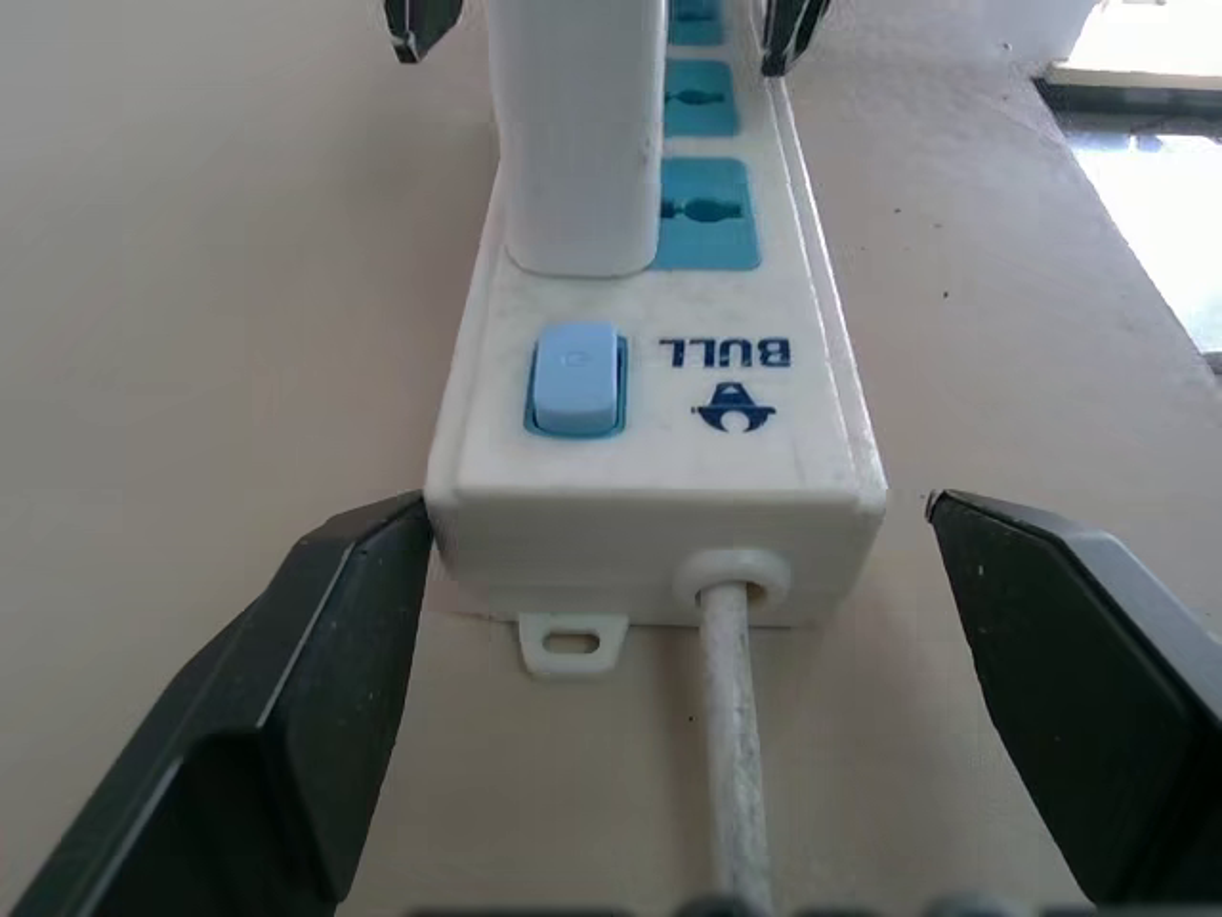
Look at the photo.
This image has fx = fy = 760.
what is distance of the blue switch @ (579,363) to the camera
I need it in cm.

9.4

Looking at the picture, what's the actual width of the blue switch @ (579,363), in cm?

1.1

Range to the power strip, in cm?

8.8

